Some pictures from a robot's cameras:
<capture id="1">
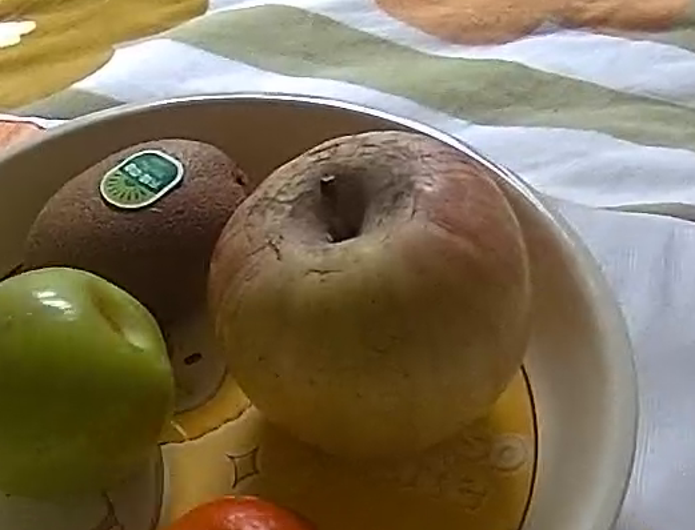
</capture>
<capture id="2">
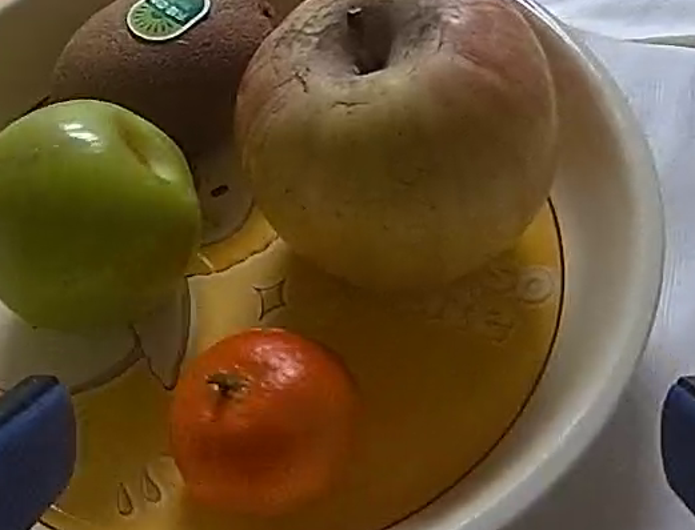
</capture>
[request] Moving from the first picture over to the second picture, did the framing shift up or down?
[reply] Down
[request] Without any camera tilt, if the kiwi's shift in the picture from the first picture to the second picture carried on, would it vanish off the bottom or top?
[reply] Top
